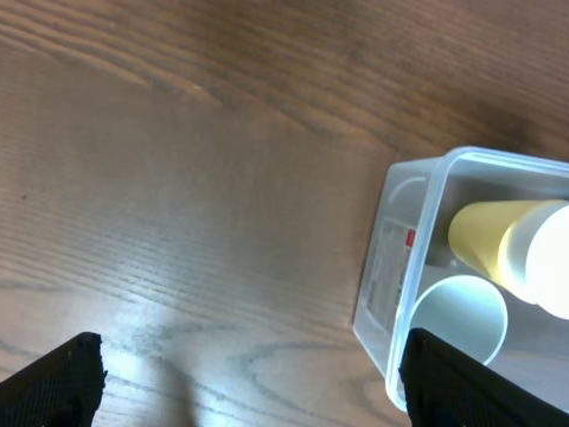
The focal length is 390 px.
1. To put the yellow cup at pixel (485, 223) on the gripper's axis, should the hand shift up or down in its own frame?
down
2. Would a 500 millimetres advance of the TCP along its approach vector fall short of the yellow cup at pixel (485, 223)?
nope
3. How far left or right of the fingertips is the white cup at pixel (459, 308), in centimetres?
15.9 centimetres to the right
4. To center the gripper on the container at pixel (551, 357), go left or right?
right
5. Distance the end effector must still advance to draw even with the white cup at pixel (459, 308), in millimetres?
approximately 152 millimetres
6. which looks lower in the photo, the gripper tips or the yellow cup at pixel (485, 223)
the gripper tips
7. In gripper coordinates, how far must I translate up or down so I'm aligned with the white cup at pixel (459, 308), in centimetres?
11.5 centimetres down
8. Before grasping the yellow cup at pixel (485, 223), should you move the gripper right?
yep
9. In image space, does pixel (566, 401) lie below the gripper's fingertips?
yep
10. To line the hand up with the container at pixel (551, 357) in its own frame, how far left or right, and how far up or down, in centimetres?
31.1 centimetres to the right, 22.8 centimetres down
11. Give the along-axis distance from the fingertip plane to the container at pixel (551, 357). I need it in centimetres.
approximately 21.2 centimetres
